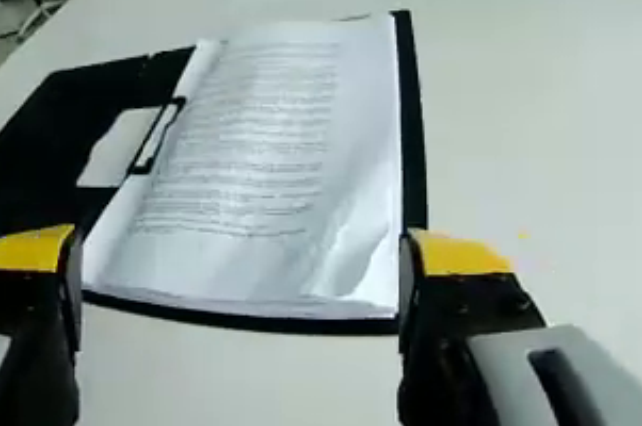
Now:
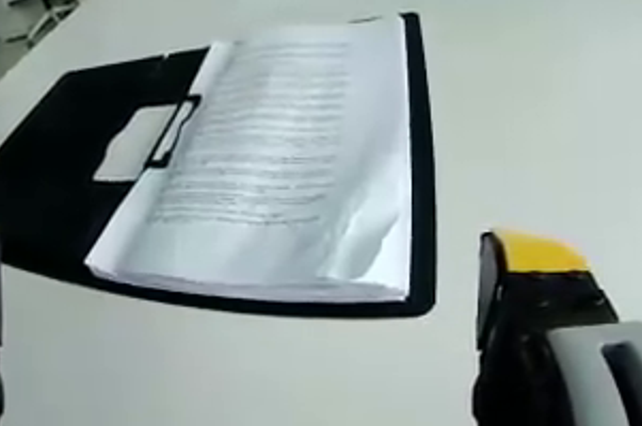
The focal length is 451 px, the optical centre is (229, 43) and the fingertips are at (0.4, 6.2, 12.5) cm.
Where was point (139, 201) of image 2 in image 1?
[121, 209]
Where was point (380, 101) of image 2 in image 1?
[370, 104]
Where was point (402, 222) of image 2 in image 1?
[391, 236]
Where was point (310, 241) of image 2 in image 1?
[296, 255]
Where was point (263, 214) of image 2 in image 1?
[247, 225]
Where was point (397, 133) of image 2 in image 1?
[387, 139]
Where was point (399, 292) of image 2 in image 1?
[388, 310]
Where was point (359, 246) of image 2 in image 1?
[347, 261]
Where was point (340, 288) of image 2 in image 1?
[326, 305]
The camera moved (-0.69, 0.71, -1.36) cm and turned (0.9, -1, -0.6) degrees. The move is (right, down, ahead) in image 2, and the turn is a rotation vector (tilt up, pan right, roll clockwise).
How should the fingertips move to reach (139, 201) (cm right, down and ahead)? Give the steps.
Match in image 1: (121, 209)
Lens distortion: too large to triangulate
Estimated depth ≈ 32.9 cm
Right of the camera ≈ -6.9 cm
Down from the camera ≈ 12.2 cm
From the fingertips = (right, down, depth) - fingertips = (-6.9, 12.2, 32.9) - (0.4, 6.2, 12.5) = (-7.3, 6.0, 20.4) cm
Between the fingers? no
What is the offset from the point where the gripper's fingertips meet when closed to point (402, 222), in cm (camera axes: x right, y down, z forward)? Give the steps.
Match in image 1: (391, 236)
Lens distortion: too large to triangulate
Estimated depth ≈ 22.9 cm
Right of the camera ≈ 9.8 cm
Down from the camera ≈ 10.2 cm
From the fingertips = (right, down, depth) - fingertips = (9.8, 10.2, 22.9) - (0.4, 6.2, 12.5) = (9.4, 4.0, 10.4) cm
Between the fingers? no
